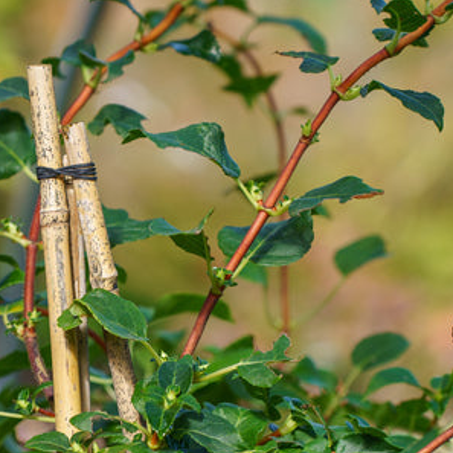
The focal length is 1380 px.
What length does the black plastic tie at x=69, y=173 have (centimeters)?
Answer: 2.3 cm
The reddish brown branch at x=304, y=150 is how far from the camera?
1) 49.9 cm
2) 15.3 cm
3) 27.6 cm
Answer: 1
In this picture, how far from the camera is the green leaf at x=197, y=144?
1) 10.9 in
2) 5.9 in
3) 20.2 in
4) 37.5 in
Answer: 3
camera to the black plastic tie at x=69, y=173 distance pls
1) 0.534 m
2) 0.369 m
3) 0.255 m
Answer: 1
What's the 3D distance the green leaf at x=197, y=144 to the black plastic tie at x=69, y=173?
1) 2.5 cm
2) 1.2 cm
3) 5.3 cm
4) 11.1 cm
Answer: 3
